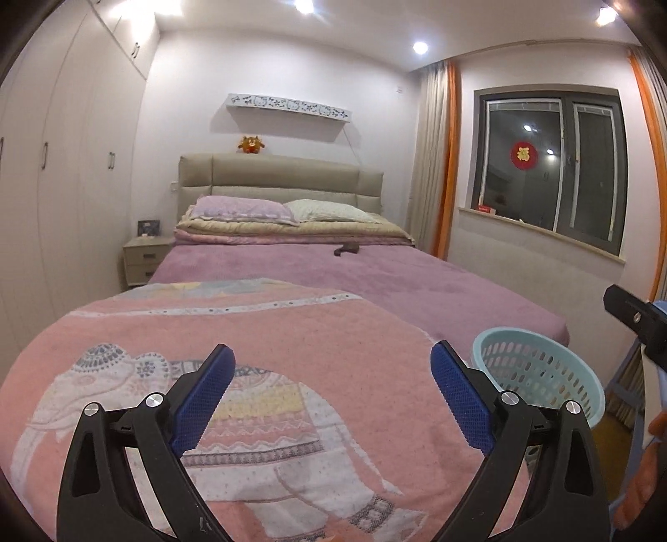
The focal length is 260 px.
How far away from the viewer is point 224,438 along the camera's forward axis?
0.154 metres

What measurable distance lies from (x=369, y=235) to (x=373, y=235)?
2.8cm

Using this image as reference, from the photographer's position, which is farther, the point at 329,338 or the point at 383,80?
the point at 383,80

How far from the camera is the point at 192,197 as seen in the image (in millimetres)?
1728

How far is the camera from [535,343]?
0.368 metres

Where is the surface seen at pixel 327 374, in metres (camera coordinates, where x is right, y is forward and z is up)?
(-0.006, 0.241, -0.097)

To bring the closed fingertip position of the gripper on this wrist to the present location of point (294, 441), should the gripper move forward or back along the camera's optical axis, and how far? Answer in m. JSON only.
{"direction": "forward", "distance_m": 0.033}

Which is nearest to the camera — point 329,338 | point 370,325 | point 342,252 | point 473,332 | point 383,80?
point 329,338

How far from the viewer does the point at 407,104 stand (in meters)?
2.375

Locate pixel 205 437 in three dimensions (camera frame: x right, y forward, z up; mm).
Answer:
(-99, 150, -123)

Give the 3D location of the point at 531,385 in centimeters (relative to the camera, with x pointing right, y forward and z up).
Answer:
(39.4, 36.5, -21.8)

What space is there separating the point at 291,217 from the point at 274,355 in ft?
4.757

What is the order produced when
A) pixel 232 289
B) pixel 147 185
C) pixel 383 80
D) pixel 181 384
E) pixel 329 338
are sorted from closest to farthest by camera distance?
1. pixel 181 384
2. pixel 329 338
3. pixel 232 289
4. pixel 147 185
5. pixel 383 80

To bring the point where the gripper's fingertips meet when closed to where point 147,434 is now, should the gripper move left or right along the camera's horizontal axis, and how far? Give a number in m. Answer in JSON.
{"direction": "left", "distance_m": 0.050}

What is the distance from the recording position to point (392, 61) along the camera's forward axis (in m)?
2.045

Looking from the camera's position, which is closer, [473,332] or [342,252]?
[473,332]

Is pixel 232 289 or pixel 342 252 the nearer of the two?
pixel 232 289

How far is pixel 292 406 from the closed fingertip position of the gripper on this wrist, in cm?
10.8

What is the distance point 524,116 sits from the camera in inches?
55.84

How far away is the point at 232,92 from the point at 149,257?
1.572 m

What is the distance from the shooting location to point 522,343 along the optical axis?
1.245 ft

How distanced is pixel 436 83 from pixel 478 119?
62.0 centimetres

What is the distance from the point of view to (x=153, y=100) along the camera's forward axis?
4.690 feet

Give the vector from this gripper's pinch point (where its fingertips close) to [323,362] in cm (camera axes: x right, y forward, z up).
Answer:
(-1.1, 12.7, -5.5)

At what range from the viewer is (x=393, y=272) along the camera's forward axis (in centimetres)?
123.8

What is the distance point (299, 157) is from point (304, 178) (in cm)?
27.3

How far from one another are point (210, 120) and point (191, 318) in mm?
2210
